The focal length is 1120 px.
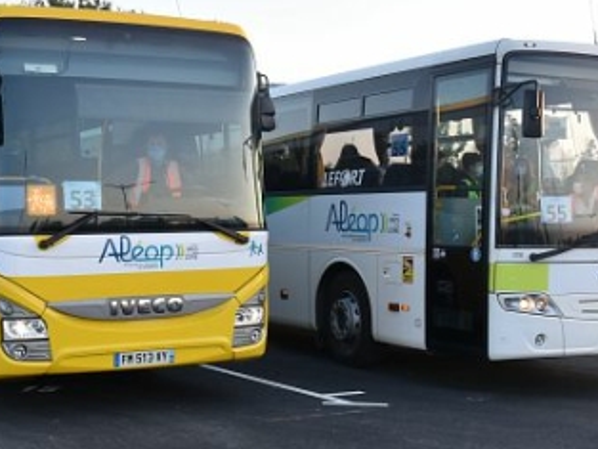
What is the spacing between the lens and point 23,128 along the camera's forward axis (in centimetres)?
888

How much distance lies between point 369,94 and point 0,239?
16.4ft

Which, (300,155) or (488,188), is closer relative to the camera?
(488,188)

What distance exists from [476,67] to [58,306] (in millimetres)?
4505

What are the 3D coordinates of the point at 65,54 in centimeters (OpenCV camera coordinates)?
(-190, -138, 914)

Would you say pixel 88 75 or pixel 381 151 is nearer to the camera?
pixel 88 75

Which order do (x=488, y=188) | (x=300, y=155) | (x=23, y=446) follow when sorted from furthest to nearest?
(x=300, y=155) → (x=488, y=188) → (x=23, y=446)

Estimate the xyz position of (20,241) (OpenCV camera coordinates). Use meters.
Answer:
(-2.21, 0.13, 8.77)

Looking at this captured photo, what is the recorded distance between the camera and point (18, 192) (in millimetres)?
8866

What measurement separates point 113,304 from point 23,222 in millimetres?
986

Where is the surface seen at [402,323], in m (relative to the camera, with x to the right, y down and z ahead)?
(1.06, 1.02, 11.52)

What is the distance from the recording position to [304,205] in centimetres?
1345

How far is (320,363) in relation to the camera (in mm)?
12761

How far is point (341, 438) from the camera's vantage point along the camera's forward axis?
27.8 feet

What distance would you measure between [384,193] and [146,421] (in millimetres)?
4007

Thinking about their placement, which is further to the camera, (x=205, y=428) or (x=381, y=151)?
(x=381, y=151)

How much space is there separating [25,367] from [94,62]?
8.41 ft

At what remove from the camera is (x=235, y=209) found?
32.0 feet

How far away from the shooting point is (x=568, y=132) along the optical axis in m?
10.4

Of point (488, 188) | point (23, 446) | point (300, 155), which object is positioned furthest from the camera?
point (300, 155)

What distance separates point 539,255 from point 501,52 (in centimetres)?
186

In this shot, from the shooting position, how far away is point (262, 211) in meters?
9.95

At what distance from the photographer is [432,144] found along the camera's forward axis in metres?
11.2
